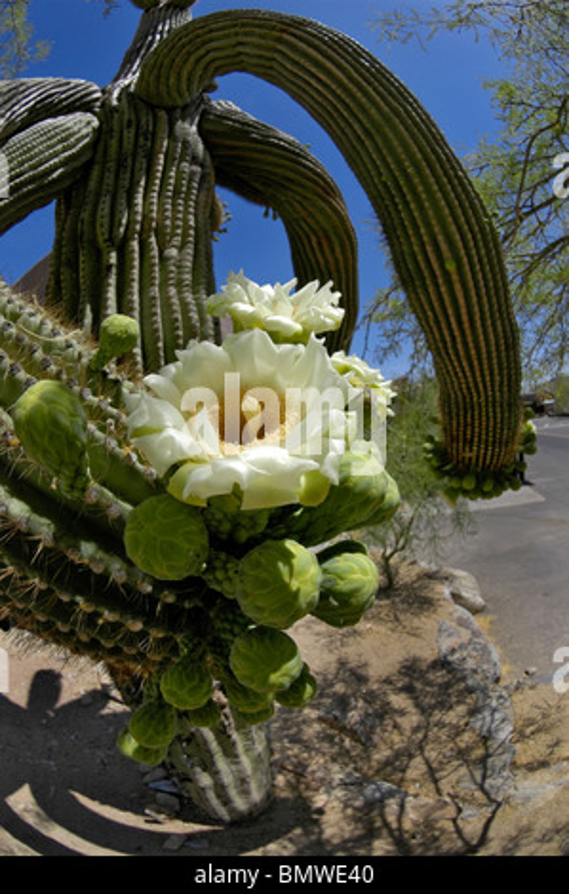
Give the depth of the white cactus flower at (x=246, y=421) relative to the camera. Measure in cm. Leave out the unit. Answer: 36.6
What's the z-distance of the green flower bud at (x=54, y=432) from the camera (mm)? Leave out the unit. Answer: 342
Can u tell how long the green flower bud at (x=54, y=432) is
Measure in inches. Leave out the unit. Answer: 2.0
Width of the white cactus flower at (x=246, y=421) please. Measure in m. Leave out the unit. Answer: 0.100
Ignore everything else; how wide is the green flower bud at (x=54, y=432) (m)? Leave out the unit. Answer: 0.028
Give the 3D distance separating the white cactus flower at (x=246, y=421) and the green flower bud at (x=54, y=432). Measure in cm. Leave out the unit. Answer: 8.3
